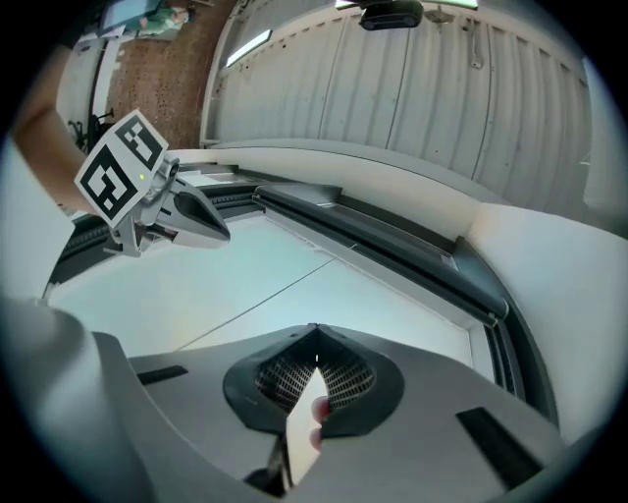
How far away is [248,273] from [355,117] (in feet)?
5.129

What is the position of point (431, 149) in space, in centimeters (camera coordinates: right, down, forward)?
(88.1, -79.0, 84.7)

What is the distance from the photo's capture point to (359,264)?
394 mm

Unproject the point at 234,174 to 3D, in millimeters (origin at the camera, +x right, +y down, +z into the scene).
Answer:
(-1160, -1075, 1769)

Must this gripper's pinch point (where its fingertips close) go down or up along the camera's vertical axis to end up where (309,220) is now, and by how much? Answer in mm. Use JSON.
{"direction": "up", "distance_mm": 139}

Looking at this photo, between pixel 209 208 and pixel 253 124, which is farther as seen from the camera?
pixel 253 124

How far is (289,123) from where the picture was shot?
1443 mm

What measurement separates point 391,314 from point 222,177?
2193mm

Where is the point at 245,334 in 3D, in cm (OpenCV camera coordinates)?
(-10.8, 12.4, 19.4)

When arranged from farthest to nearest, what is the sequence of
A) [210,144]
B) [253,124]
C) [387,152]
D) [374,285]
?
[210,144], [253,124], [387,152], [374,285]

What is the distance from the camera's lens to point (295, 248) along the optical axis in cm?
42.8

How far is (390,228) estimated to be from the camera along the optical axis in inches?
35.66

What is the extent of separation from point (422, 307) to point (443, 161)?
3.935ft

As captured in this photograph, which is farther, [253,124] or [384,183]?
[253,124]

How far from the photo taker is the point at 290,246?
1.424 feet

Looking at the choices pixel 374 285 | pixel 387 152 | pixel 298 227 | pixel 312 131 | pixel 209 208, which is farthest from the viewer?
pixel 312 131

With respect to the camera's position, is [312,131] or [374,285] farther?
[312,131]

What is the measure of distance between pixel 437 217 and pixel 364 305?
0.895m

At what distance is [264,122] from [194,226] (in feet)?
7.963

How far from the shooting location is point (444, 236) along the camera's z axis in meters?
0.787

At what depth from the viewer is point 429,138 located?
32.30 inches

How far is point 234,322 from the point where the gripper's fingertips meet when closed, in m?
0.169

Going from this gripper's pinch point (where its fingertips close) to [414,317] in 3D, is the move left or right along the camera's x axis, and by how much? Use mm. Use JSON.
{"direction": "right", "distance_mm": 225}

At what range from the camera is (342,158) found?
1.023m

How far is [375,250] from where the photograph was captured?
1.057 ft

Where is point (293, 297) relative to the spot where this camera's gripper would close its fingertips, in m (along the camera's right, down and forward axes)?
(-0.039, 0.035, 0.171)

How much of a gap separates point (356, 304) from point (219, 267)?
12.12 inches
